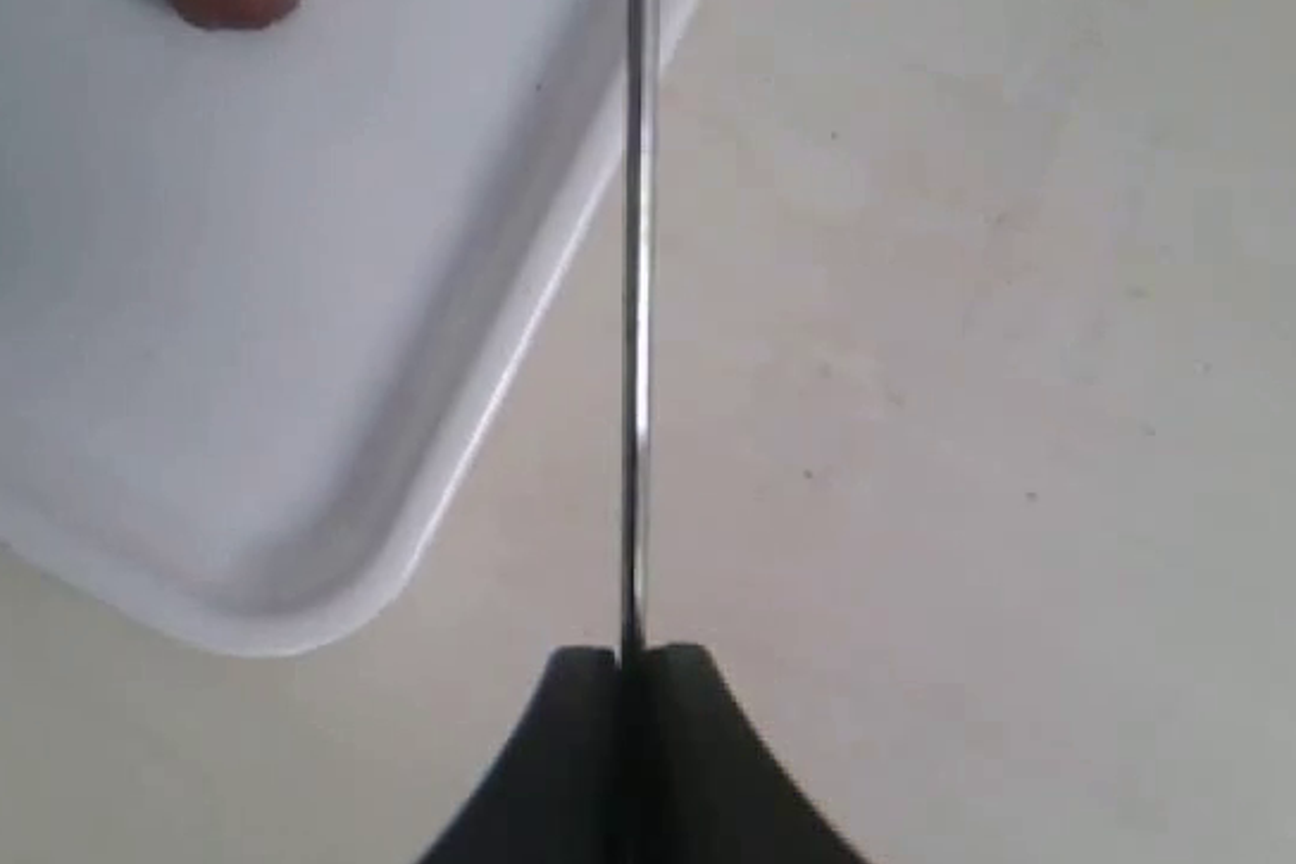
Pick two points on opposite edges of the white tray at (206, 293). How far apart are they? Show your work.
Physical span ≈ 10.5 cm
Edge pixels: (243, 36), (243, 653)
Span in pixels = 653 - 36 = 617 px
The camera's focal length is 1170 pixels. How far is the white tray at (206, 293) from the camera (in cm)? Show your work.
Distance = focal length * physical span / span in pixels = 1170 * 10.5 / 617 = 19.9 cm
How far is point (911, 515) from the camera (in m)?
0.196
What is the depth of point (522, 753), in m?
0.093
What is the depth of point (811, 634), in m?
0.197
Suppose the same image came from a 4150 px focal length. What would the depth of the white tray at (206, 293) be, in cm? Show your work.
Distance = focal length * physical span / span in pixels = 4150 * 10.5 / 617 = 70.6 cm
